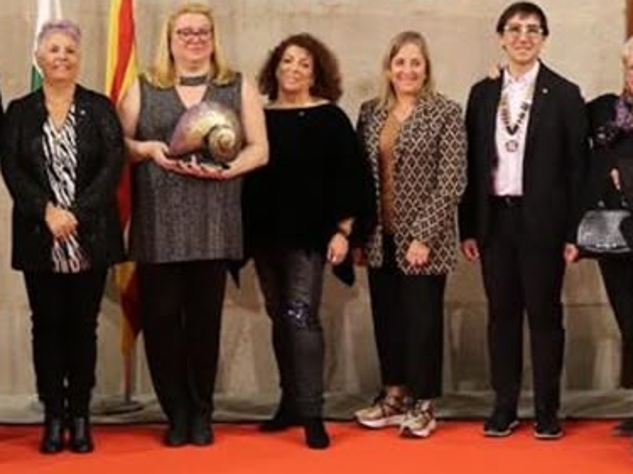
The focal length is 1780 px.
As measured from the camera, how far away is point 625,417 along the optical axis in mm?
7064

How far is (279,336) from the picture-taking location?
6.72 metres

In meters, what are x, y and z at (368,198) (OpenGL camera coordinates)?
(0.19, 0.14, -6.60)

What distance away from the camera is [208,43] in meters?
6.50

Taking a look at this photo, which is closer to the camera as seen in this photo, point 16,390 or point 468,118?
point 468,118

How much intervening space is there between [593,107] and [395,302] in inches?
42.4

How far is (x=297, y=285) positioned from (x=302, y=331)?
0.17 m

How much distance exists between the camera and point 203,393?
674 centimetres

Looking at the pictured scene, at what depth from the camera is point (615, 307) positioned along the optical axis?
6.44 meters

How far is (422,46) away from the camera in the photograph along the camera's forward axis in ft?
21.8

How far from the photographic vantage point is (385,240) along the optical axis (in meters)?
6.74

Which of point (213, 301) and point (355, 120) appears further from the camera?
point (355, 120)

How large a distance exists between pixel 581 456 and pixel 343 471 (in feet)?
2.85

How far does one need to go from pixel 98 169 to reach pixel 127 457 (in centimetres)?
103

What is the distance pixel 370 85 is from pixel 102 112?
1666 millimetres

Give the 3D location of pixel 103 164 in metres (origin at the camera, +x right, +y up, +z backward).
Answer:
(-0.74, 0.26, -6.38)

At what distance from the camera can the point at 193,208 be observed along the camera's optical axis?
21.2 feet

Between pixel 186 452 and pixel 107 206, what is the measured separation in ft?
3.08

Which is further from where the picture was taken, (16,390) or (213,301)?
(16,390)

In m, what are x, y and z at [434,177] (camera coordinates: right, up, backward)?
(0.44, 0.22, -6.59)

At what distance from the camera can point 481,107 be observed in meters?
6.58
